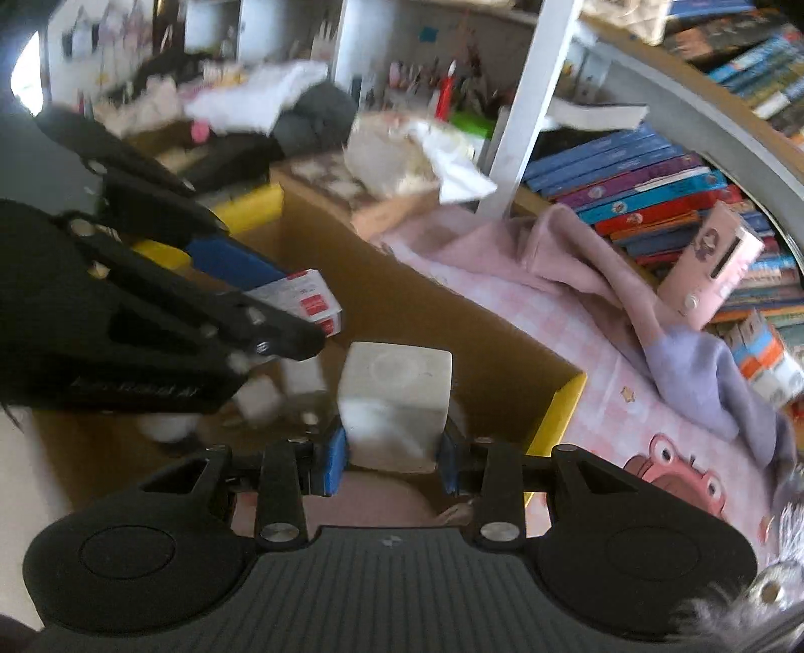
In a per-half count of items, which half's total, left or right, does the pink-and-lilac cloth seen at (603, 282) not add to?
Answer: Left.
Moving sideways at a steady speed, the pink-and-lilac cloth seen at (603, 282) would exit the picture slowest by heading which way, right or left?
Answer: Left.
